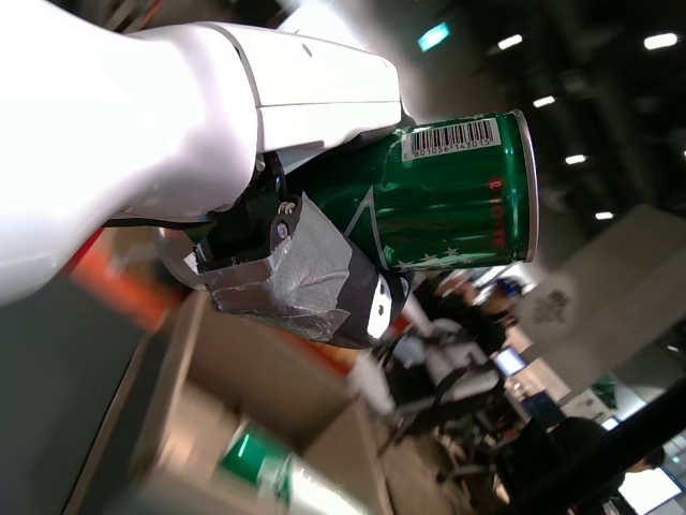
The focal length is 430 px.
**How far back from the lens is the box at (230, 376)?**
16.3 inches

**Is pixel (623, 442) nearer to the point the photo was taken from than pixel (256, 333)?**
No

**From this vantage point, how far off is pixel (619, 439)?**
22.3 inches

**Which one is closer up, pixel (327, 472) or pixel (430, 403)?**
Pixel (327, 472)

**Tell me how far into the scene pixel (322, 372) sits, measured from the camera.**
17.6 inches

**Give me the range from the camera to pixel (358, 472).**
15.6 inches

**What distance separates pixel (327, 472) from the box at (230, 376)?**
5.3 inches

